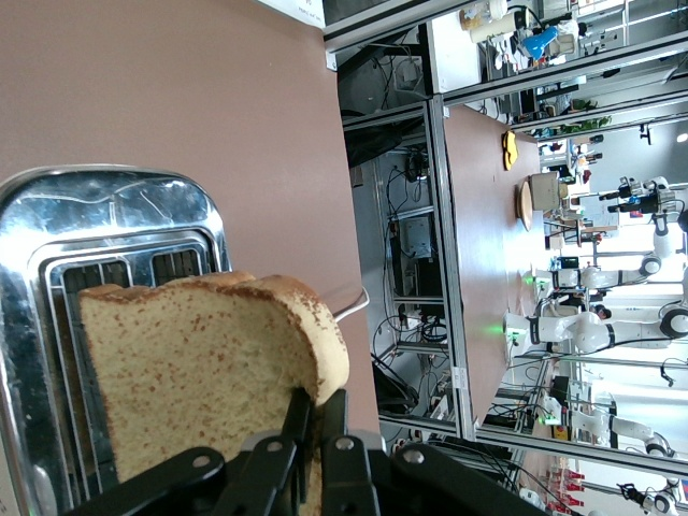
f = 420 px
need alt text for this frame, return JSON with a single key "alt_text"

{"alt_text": "Black gripper and a slice of bread at a chrome toaster on a brown table, with white robot arms in the lab behind."}

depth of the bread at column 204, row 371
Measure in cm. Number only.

17.0

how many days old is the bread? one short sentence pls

Can't tell the bread's age from a photo.

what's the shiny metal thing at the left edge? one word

Toaster

